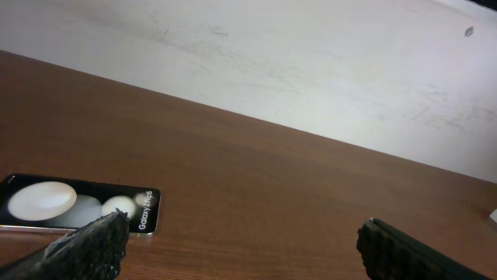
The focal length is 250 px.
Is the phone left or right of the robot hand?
left
